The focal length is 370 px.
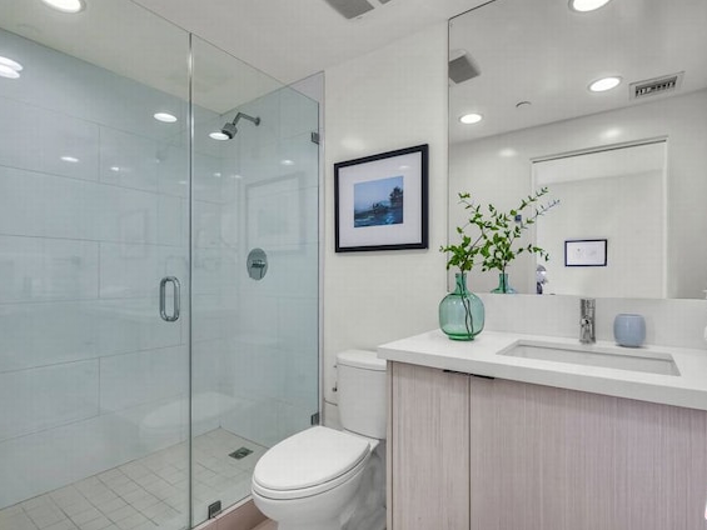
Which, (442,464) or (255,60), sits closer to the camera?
(442,464)

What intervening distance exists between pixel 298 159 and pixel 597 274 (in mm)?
1681

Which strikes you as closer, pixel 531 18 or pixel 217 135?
pixel 531 18

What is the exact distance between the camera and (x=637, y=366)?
122 centimetres

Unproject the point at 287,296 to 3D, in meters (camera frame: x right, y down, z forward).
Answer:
(-0.40, 0.19, 2.22)

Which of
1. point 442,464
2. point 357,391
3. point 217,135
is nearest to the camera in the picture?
point 442,464

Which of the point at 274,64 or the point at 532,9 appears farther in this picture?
the point at 274,64

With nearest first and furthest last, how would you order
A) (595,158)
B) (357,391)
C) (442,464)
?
1. (442,464)
2. (595,158)
3. (357,391)

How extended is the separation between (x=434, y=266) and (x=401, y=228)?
10.5 inches

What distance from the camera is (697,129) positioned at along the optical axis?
3.95 ft

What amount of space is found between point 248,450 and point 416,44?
2.32 meters

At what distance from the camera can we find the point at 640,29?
1.29 meters

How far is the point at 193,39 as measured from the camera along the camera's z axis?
1864 millimetres

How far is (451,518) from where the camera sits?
1151mm

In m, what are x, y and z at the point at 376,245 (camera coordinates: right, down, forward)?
(0.12, -0.10, 1.93)

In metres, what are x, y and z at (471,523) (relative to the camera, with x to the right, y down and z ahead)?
(0.36, 0.79, 1.11)

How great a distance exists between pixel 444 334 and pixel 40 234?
1.79m

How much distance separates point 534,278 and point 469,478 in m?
0.83

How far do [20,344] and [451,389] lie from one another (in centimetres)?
181

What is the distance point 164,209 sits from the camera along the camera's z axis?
1932 mm

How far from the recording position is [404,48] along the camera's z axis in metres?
1.84

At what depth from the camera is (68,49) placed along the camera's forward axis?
1.72m

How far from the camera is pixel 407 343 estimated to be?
137 centimetres
